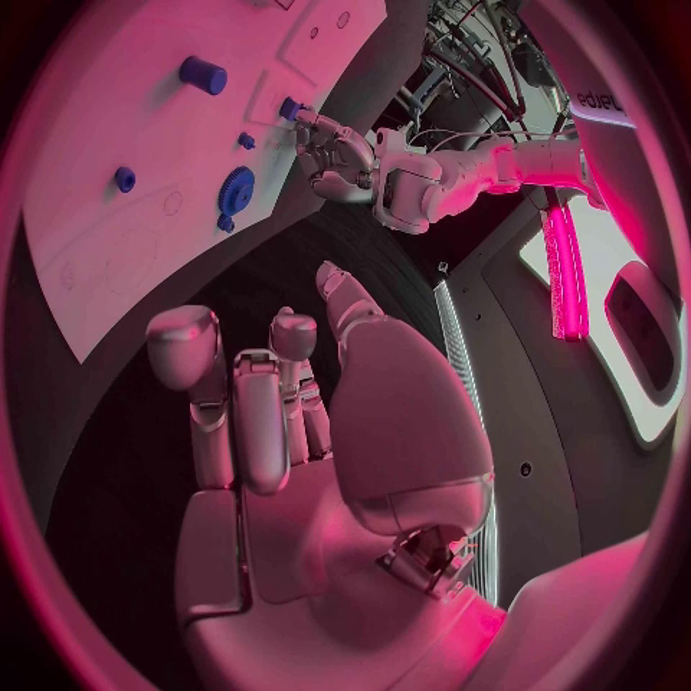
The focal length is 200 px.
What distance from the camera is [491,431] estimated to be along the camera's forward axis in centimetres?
122.1

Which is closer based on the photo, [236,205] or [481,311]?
[236,205]

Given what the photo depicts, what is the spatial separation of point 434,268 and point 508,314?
5.385ft

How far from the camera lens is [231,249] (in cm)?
33.4

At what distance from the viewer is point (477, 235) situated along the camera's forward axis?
2256 millimetres

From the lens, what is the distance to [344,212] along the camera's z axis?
1849 mm

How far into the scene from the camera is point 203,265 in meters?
0.273

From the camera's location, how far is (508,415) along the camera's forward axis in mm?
1151

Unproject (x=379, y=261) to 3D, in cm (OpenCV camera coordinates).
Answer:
(40.1, -69.3, 189.3)

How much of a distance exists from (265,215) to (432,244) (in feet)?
10.091

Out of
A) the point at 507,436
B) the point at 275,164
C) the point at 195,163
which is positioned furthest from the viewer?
the point at 507,436

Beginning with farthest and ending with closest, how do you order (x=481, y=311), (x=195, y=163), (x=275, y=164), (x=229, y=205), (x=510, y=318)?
(x=481, y=311), (x=510, y=318), (x=275, y=164), (x=229, y=205), (x=195, y=163)

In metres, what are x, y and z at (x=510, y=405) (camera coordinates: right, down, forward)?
(1.356, 0.380, 1.171)

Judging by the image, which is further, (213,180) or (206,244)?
(206,244)

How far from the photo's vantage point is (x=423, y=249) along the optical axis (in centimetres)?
284.8

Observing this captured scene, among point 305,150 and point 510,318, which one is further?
point 510,318

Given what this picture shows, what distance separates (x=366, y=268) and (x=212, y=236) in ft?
5.004

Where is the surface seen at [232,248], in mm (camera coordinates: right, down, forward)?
(-214, -156, 334)

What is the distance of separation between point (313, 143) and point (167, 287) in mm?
275

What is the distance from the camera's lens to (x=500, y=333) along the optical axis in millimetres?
1521

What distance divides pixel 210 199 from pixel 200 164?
53mm

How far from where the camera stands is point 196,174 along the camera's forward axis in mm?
139

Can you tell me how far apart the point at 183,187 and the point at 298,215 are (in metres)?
0.489
